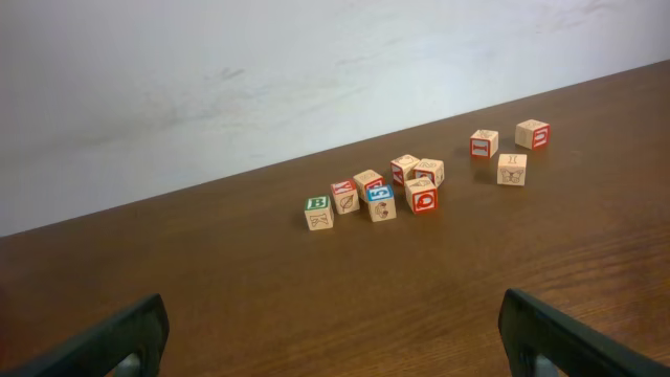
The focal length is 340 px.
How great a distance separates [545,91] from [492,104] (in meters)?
0.115

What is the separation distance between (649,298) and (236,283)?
368mm

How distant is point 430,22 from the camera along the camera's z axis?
0.560 meters

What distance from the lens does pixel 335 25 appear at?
0.535 m

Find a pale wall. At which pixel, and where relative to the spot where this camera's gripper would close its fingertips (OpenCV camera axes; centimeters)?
(210, 84), offset (-19.8, -20.1, 44.3)

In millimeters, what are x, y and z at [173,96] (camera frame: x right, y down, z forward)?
(-258, -147, 536)

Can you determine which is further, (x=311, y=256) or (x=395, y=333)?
(x=311, y=256)

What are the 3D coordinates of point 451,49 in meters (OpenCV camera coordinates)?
(0.201, -0.243, 0.589)

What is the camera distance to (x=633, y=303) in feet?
0.850

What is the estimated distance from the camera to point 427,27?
563 millimetres

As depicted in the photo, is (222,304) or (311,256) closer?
(222,304)

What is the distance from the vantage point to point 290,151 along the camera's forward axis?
2.033 feet

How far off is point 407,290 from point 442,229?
0.311ft

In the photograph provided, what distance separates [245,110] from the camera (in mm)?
569

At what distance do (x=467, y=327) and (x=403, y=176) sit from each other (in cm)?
22.9

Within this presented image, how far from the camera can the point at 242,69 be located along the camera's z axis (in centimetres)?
53.7

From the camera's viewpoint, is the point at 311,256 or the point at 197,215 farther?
the point at 197,215

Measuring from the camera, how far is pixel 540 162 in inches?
17.87
